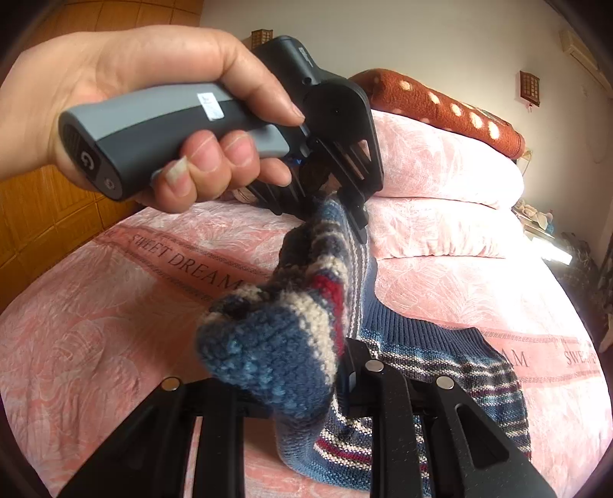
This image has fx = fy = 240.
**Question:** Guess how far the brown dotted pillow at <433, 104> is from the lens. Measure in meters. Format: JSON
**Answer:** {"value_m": 0.393}

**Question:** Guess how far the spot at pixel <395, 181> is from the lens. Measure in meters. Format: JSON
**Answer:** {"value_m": 0.457}

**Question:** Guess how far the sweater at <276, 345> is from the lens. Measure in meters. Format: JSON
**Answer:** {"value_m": 0.065}

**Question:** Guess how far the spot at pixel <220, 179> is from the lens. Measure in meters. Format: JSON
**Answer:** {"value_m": 0.078}

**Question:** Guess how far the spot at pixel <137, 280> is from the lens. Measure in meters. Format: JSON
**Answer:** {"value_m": 0.407}

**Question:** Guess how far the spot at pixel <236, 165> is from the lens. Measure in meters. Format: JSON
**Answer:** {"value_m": 0.085}

